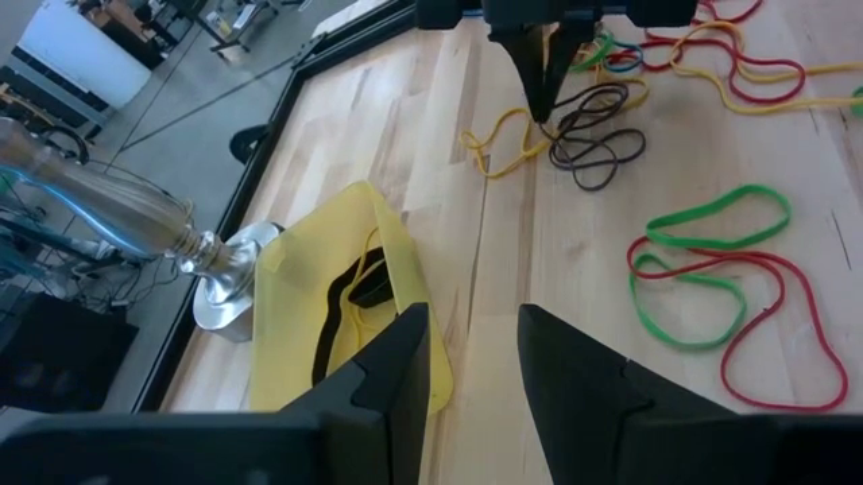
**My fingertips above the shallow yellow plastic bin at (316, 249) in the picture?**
no

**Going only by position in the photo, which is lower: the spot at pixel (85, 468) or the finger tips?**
the spot at pixel (85, 468)

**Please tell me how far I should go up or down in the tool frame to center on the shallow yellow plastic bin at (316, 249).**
down 0.082 m

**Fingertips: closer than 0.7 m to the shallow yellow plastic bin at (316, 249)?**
yes

